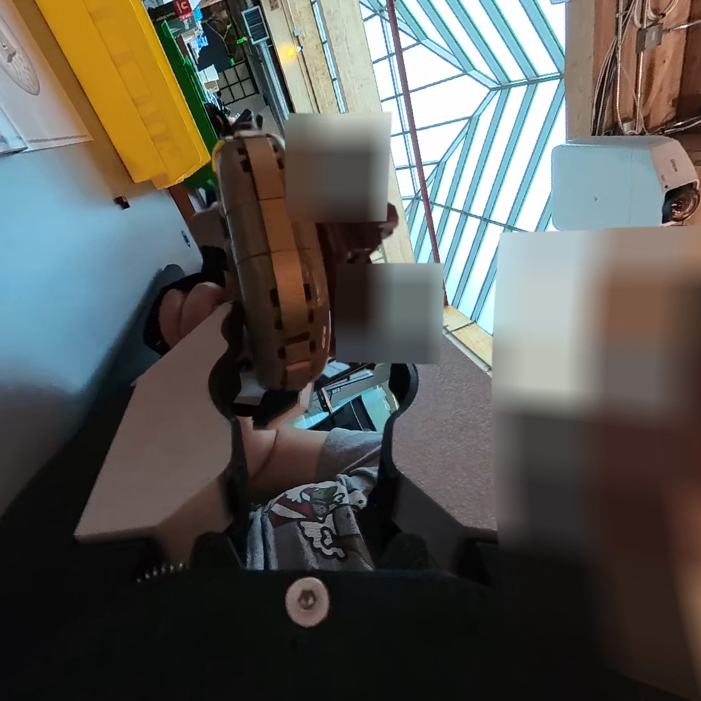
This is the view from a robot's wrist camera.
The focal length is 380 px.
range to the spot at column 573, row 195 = 7.7 feet
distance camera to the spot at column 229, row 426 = 0.3 feet
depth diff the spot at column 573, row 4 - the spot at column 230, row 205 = 6.8 feet
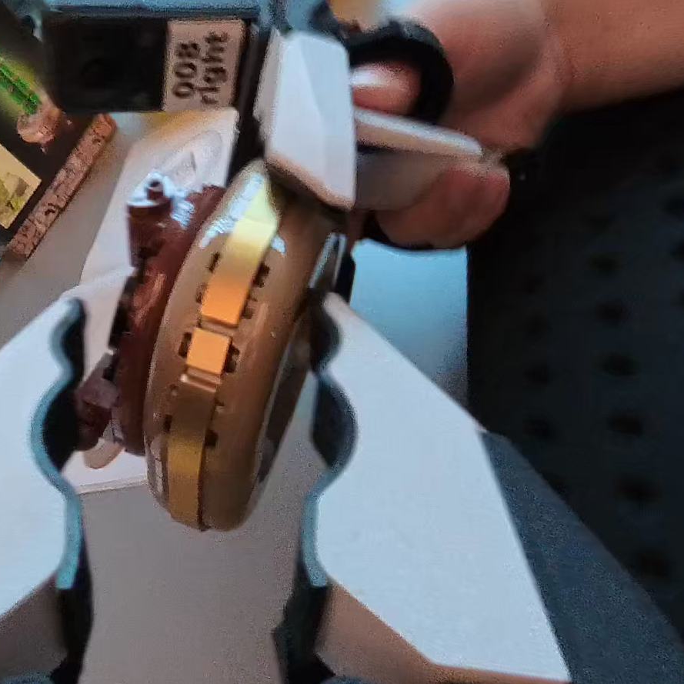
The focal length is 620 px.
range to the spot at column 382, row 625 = 0.2 feet
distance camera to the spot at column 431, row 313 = 1.0 feet
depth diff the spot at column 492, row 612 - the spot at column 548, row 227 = -0.7 feet
